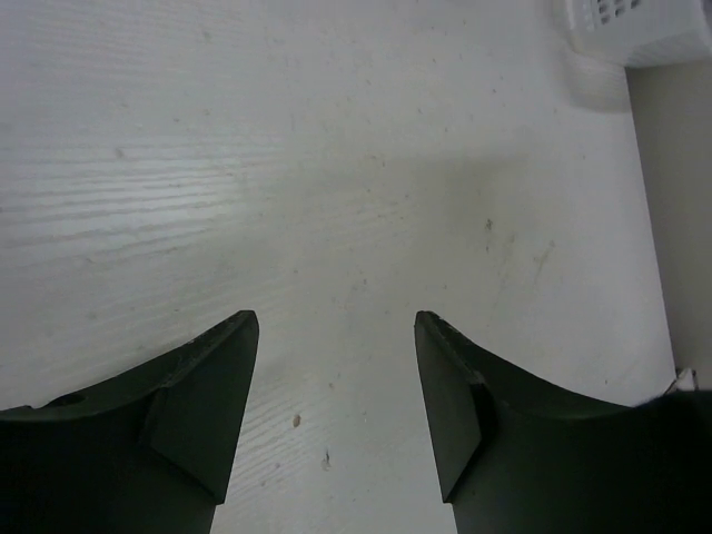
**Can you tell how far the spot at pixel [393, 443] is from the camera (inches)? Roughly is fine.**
9 inches

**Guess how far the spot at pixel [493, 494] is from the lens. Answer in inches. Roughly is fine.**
3 inches

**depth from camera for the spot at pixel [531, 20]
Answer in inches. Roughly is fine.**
15 inches

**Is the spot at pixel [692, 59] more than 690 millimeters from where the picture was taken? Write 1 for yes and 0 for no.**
0

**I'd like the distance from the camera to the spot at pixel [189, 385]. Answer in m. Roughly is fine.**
0.09 meters

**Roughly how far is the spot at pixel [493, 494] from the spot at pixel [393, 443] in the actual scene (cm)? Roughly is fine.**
18 centimeters

